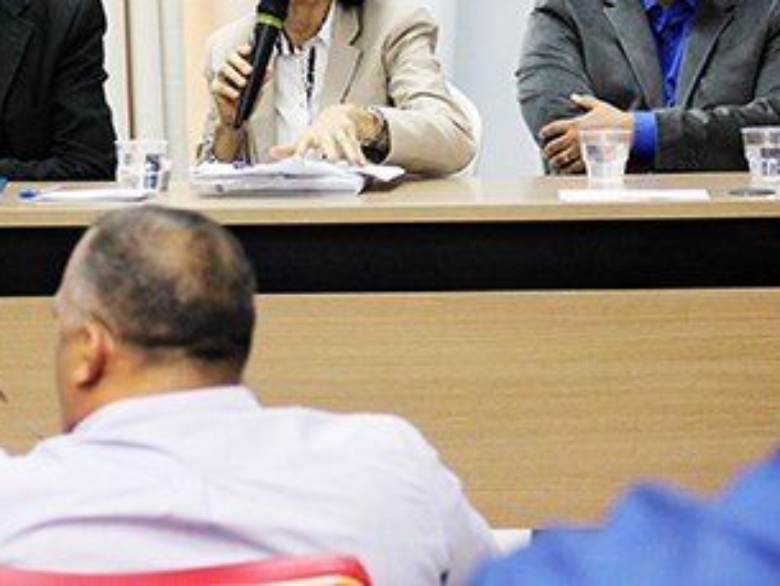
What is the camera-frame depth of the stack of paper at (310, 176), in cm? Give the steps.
Edge pixels: (190, 177), (405, 175)
True size across the line of sight ~ 34.8 cm
Size in pixels = sqrt((405 - 190)**2 + (177 - 175)**2) = 215 px
Focal length ~ 3230 px
Depth = focal length * true size / size in pixels = 3230 * 34.8 / 215 = 522.8 cm
